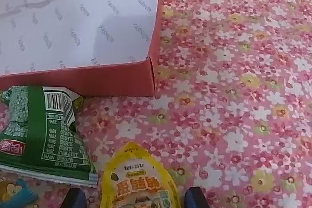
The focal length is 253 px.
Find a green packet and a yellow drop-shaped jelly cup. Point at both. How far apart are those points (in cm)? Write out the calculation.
Green packet: pixel (40, 136), depth ≈ 11.3 cm
Yellow drop-shaped jelly cup: pixel (139, 202), depth ≈ 10.4 cm
Difference in the image plane ≈ 5.4 cm
Depth difference = 11.3 − 10.4 = 0.9 cm
Distance = √(difference in the image plane² + depth difference²) = √(5.4² + 0.9²) = 5.5 cm
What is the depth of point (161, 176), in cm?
11.2
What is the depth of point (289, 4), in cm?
18.1
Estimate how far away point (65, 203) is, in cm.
9.8
